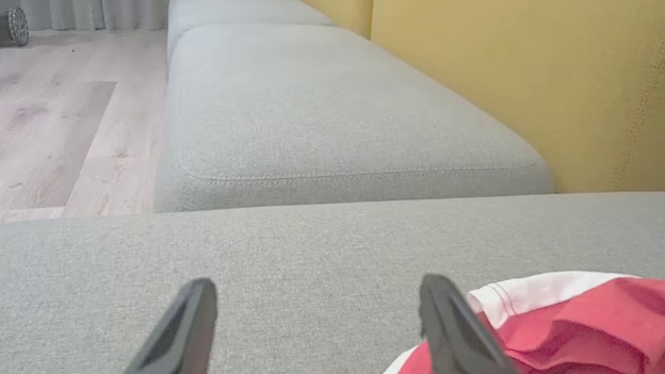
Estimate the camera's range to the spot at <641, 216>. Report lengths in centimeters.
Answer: 51
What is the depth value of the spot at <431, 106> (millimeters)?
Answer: 889
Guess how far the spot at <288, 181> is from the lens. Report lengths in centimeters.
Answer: 67
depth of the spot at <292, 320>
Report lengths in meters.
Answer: 0.33
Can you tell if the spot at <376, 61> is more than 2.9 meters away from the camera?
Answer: No.
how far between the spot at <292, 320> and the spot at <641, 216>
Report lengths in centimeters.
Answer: 38
